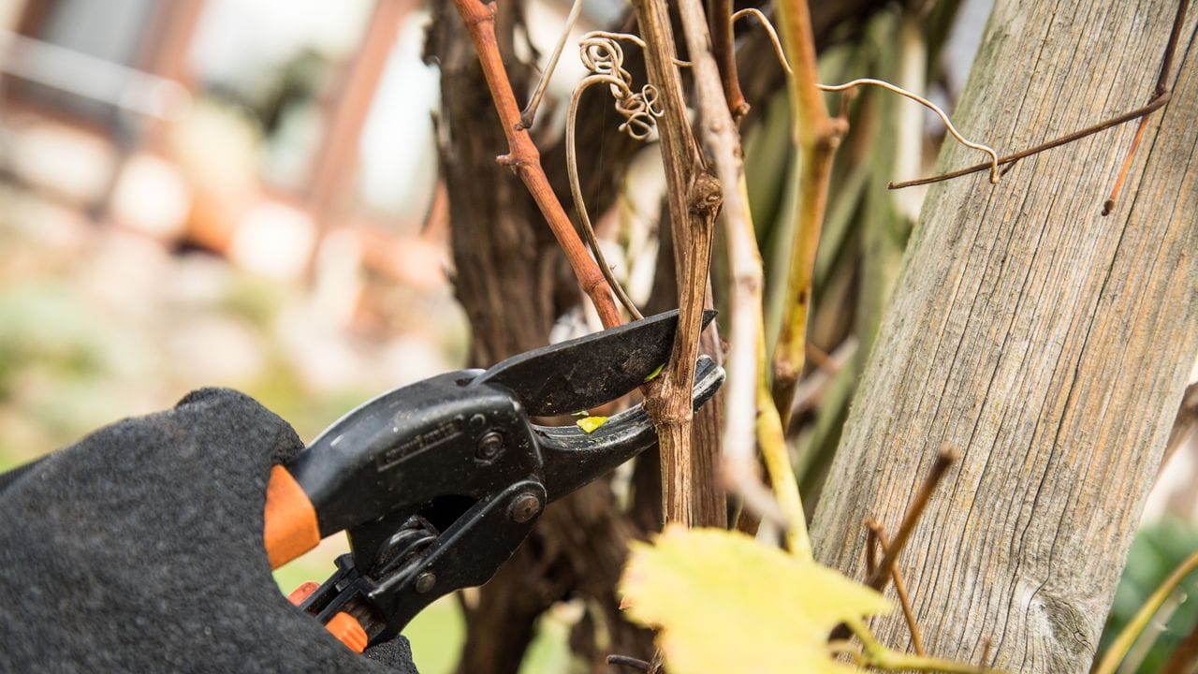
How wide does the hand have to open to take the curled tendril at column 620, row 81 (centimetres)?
1.5 cm
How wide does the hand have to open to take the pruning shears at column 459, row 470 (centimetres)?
4.9 cm
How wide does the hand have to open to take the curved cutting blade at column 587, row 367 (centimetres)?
1.7 cm
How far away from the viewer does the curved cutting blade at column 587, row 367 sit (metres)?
0.347 m
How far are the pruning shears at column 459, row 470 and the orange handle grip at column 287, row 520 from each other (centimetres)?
4.4 cm
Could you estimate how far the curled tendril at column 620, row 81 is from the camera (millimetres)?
356 mm
